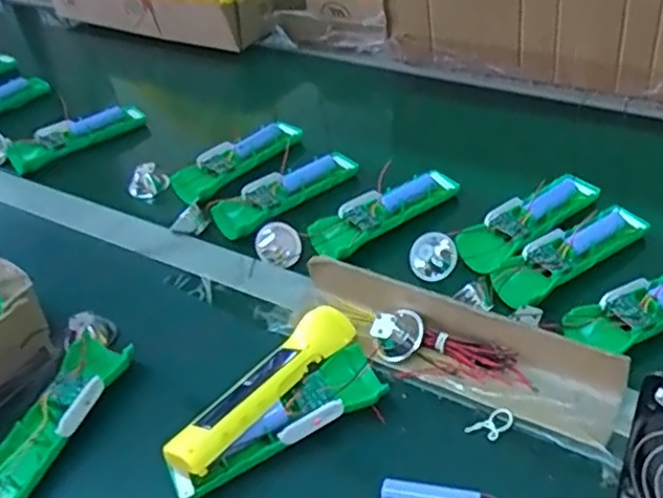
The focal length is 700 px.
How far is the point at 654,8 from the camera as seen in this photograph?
757 millimetres

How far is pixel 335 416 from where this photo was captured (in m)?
0.521

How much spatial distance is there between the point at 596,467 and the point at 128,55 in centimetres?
112.9

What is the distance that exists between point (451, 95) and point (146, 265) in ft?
1.663

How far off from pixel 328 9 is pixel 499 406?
71.2 cm

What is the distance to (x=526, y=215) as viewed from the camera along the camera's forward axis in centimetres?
65.7

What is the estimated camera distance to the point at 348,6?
103.8 cm

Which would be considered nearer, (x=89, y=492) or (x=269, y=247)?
(x=89, y=492)

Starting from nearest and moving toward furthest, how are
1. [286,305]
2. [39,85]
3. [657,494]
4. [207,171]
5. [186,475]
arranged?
[657,494], [186,475], [286,305], [207,171], [39,85]

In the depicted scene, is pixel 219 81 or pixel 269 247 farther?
pixel 219 81

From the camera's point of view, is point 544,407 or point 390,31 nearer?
point 544,407

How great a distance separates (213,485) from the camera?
506 mm

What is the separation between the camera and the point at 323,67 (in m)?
1.082

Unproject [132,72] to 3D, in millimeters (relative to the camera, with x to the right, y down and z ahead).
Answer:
(-377, -337, 1348)

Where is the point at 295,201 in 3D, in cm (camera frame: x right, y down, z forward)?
(-3.7, -5.1, 75.4)

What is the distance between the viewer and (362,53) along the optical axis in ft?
3.377

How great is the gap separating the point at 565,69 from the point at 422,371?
1.628 feet

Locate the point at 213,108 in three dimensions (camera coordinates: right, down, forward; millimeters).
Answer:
(-203, -243, 1213)

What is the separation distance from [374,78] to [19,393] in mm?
665

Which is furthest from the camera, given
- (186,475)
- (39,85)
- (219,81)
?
(219,81)

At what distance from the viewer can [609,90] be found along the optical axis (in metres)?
0.839

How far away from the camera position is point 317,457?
1.701ft

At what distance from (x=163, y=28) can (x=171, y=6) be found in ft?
0.149
